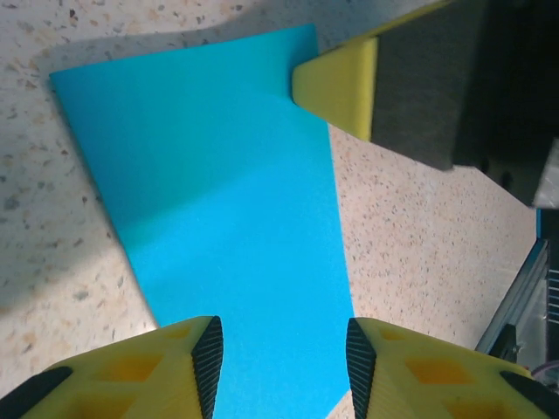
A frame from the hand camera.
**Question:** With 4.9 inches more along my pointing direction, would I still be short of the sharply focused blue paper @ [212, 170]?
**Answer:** no

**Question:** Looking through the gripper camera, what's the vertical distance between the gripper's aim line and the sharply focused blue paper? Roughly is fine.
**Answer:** Around 1 inch up, I think.

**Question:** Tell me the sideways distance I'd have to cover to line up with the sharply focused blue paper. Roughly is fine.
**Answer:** That's 1 inch to the left.

